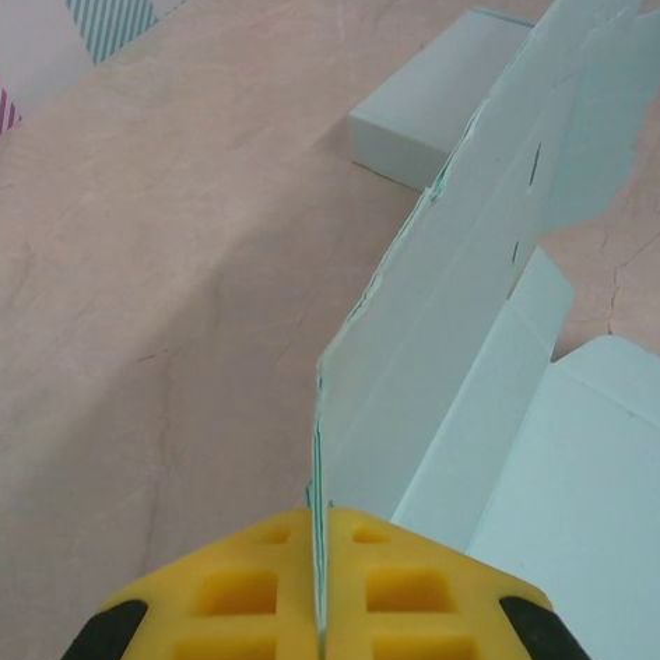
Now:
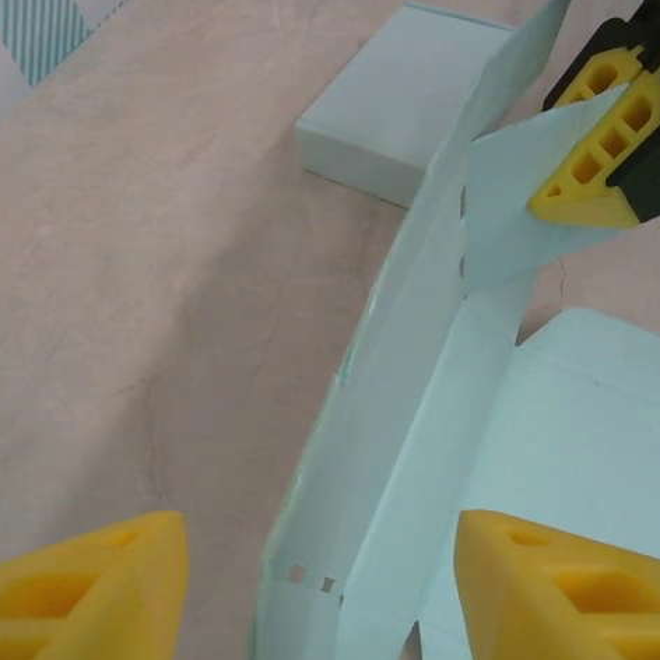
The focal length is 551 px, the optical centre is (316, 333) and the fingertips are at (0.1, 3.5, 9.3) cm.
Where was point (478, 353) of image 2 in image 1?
[515, 357]
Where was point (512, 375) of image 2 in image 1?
[545, 390]
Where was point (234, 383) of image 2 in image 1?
[258, 363]
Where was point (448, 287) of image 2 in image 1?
[500, 268]
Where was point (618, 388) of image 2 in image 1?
[650, 424]
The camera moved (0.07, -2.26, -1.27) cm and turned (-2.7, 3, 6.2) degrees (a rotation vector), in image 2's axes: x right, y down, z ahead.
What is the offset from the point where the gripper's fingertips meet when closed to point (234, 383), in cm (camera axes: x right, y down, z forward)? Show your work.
In image 1: (258, 363)
Lens distortion: small
Without the rotation = (258, 363) rotated by (2.7, -3, -6.2) degrees = (231, 345)
Parallax in y = 345 − 383 = -38 px
Pixels from centre = 345 − 333 = 12 px
Depth = (focal length × move down − pixels from centre × move ahead) ÷ parallax = (551 × (-2.26) − 12 × (-1.27)) ÷ (-38) = (-1245.26 − (-15.24)) ÷ (-38) = -1230.02 ÷ (-38) = 32.4 cm
Right of the camera = (x − centre x) × depth ÷ focal length = (234 − 316) × 32.4 ÷ 551 = -4.8 cm
Down from the camera = (y − centre y) × depth ÷ focal length = (383 − 333) × 32.4 ÷ 551 = 2.9 cm
Offset = (right, down, depth) − fingertips = (-4.8, 2.9, 32.4) − (0.1, 3.5, 9.3) = (-4.9, -0.6, 23.1) cm
Between the fingers? no
